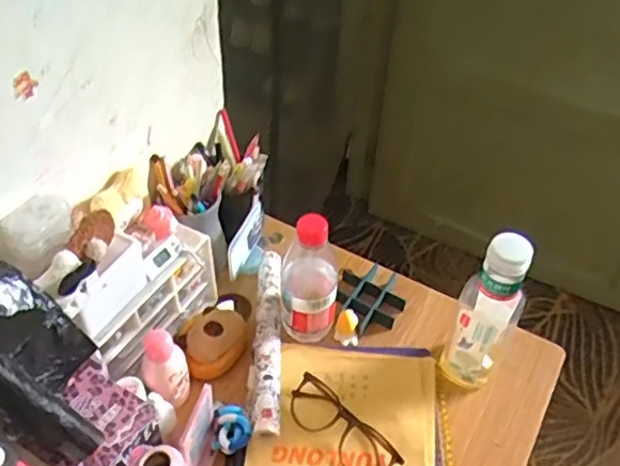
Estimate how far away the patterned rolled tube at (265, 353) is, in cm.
75.4
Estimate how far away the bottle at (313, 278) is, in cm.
73.9
